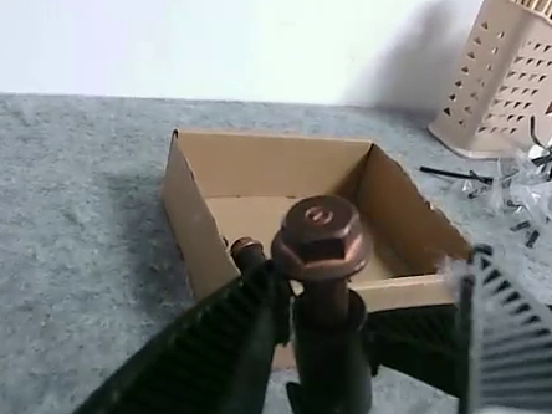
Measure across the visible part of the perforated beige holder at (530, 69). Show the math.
Physical span: about 15.0 cm
Opposite edges: (489, 155), (548, 17)
Span in the image = sqrt((548 - 489)^2 + (155 - 17)^2) = 150 px
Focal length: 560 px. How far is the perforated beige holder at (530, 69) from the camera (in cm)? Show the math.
Depth = focal length * physical span / span in the image = 560 * 15.0 / 150 = 56.0 cm
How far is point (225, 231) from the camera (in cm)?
35.0
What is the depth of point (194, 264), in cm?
29.9
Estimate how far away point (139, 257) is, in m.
0.31
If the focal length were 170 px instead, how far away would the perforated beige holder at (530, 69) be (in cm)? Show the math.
Depth = focal length * physical span / span in the image = 170 * 15.0 / 150 = 17.0 cm
